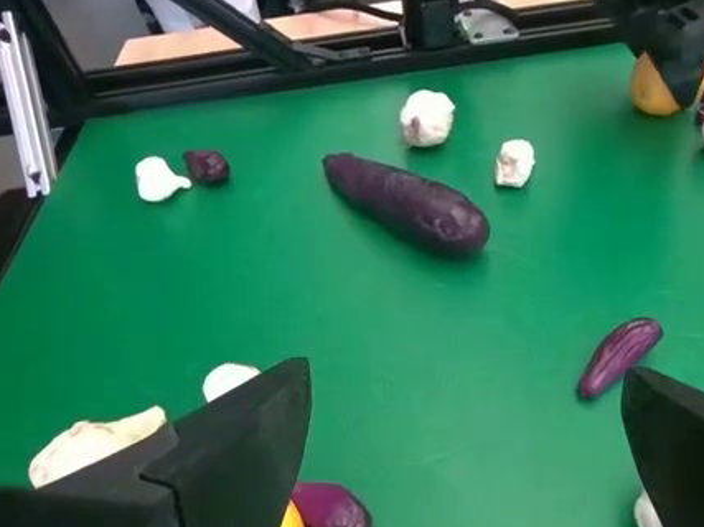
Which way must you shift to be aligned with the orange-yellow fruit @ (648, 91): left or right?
right
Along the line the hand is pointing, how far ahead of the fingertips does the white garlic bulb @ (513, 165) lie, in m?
0.309 m
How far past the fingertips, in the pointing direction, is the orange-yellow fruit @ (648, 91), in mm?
370 mm
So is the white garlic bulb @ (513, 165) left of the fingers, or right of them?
right
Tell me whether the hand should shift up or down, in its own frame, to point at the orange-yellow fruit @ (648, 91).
up
